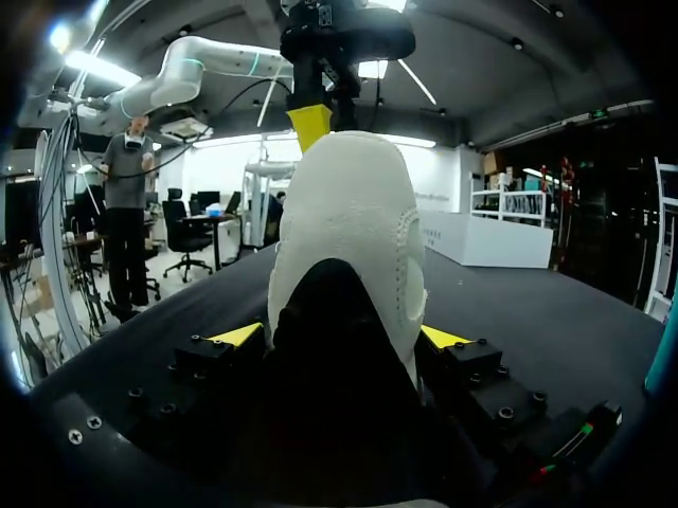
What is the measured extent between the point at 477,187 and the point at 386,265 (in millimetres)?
5455

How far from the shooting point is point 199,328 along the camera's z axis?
141 millimetres

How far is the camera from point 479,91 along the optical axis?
2.65 m

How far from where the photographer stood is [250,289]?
23.4cm

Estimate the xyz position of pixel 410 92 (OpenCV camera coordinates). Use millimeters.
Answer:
(1366, -3087, 3456)

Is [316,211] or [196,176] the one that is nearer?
[316,211]

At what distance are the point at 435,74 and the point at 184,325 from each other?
13.851 ft

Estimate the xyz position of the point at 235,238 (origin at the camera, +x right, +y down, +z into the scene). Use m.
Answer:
(-1.214, -0.130, 2.396)

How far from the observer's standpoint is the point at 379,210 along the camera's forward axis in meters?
0.08

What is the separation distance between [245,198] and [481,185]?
15.977 ft

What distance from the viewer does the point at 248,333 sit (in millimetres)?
97

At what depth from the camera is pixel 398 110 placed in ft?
13.79

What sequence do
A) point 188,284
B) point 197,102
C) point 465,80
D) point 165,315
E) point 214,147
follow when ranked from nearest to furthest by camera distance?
point 165,315, point 188,284, point 465,80, point 197,102, point 214,147

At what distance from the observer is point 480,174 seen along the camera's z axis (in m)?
4.29

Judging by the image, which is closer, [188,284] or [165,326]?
[165,326]

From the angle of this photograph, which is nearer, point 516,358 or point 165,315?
point 516,358

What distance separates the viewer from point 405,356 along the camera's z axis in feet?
0.29

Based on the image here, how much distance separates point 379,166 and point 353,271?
0.04 m

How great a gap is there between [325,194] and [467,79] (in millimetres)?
4217

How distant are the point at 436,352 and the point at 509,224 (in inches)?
17.23

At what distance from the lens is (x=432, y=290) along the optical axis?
0.857 feet

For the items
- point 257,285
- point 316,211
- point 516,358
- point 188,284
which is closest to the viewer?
point 316,211

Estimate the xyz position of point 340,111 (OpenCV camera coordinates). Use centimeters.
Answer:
(0.0, -15.6, 21.8)
